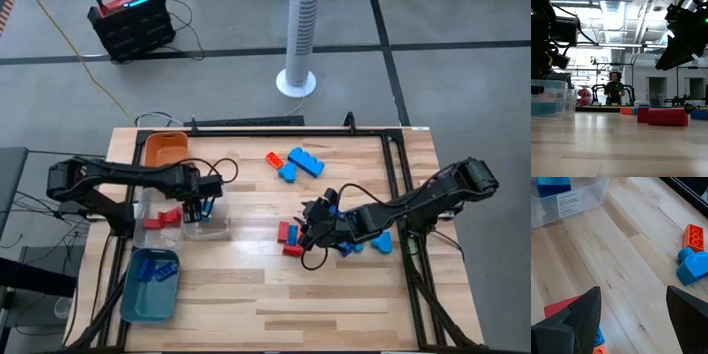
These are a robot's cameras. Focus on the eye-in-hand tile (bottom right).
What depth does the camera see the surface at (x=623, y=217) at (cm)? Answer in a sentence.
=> From the lens, the surface at (x=623, y=217) is about 34.4 cm away.
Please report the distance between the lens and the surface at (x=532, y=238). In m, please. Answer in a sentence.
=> Along the camera's viewing axis, the surface at (x=532, y=238) is 0.273 m out.
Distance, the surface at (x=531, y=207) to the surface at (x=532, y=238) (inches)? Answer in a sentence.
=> The distance of the surface at (x=531, y=207) from the surface at (x=532, y=238) is about 2.1 in.
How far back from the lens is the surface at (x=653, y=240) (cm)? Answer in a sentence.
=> The surface at (x=653, y=240) appears at a camera distance of 32.0 cm.
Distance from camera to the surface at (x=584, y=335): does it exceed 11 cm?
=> Nope.
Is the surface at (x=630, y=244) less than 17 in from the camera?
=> Yep.
